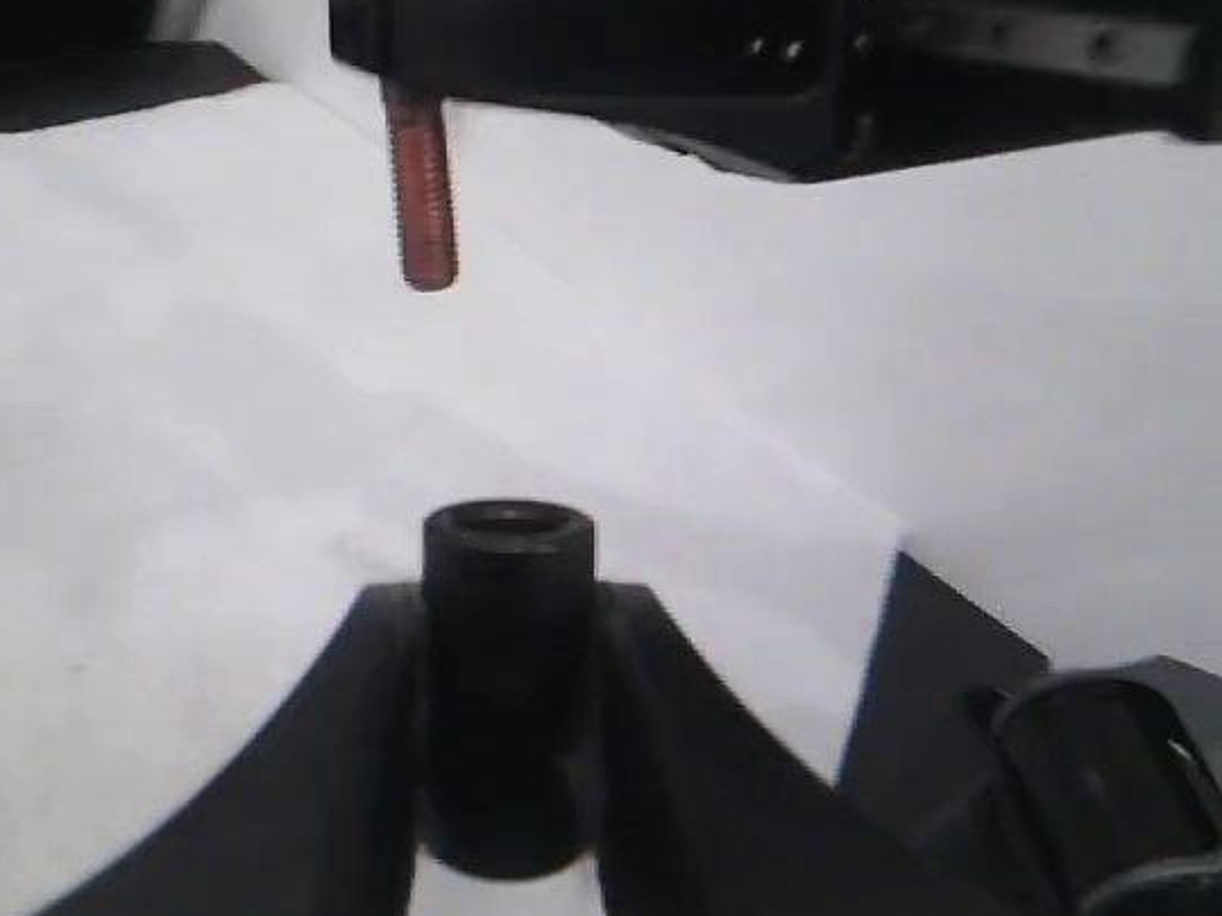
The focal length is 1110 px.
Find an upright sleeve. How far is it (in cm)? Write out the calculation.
Pixel: (508, 699)
Opposite edges: (507, 880), (510, 502)
Size in pixels = √((510 − 507)² + (880 − 502)²) = 378 px
True size ≈ 3.6 cm
Distance = focal length × true size / size in pixels = 1110 × 3.6 / 378 = 10.6 cm
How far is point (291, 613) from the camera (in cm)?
49.4
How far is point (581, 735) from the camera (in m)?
0.107
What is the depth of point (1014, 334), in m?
0.695
